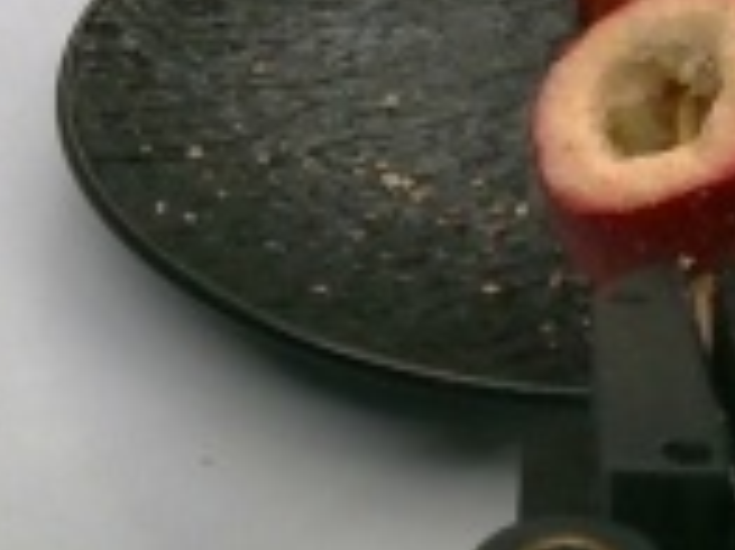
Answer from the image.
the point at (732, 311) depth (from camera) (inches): 3.7
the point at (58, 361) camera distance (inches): 8.7
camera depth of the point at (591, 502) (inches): 3.3
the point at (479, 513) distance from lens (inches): 7.5
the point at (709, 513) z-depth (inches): 2.9
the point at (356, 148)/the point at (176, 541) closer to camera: point at (176, 541)
